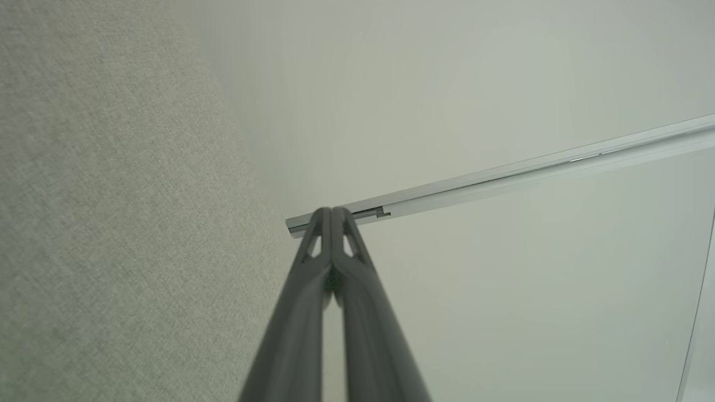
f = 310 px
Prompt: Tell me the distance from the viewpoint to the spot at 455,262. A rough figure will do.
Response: Close to 82 centimeters.

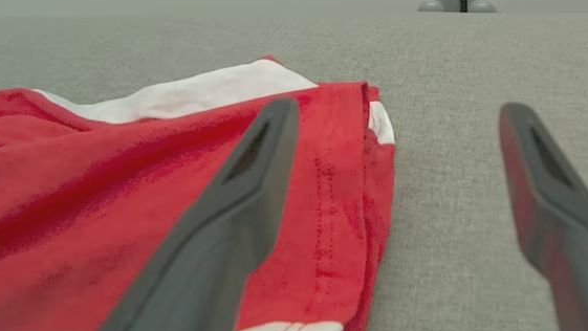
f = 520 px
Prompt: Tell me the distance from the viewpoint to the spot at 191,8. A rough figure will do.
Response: Close to 85 centimeters.

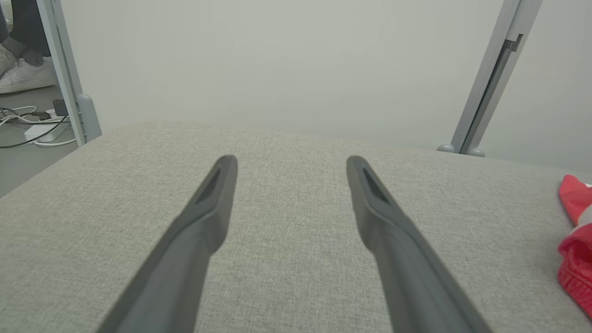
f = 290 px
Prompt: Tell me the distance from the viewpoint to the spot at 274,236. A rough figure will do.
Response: Close to 25 centimeters.

